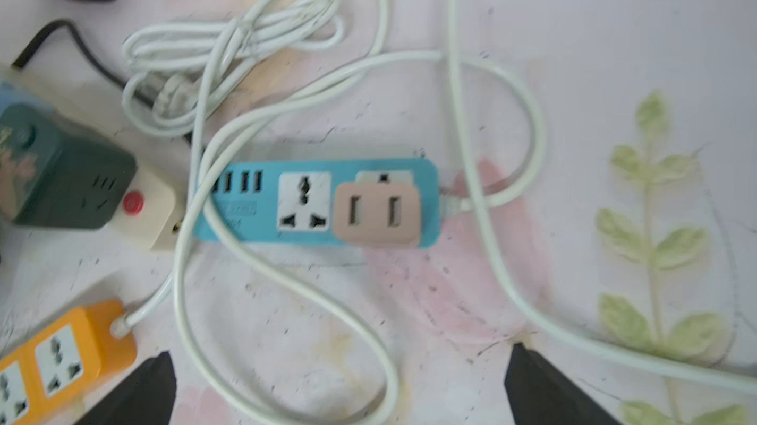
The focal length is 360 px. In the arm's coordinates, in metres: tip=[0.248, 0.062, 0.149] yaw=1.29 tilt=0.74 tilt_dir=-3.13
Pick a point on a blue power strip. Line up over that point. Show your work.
Blue power strip: pixel (273, 199)
Where the gripper would land: (394, 311)
Offset right in the picture ≈ -0.071 m
Offset up in the picture ≈ 0.064 m
Picture right, in the arm's axes = (cos(yaw), sin(yaw)) = (cos(1.29), sin(1.29)) = (0.277, 0.961)
Picture up, in the arm's axes = (-sin(yaw), cos(yaw)) = (-0.961, 0.277)
Move = offset right × picture right + offset up × picture up = -0.071 × (0.277, 0.961) + 0.064 × (-0.961, 0.277) = (-0.081, -0.051) m
Goal = tip + move = (0.248, 0.062) + (-0.081, -0.051) = (0.167, 0.011) m
Length of the move = √((-0.081)² + (-0.051)²) = 0.096 m
Lined up before the move (within 0.02 m)? 0.096 ≥ 0.02, so no
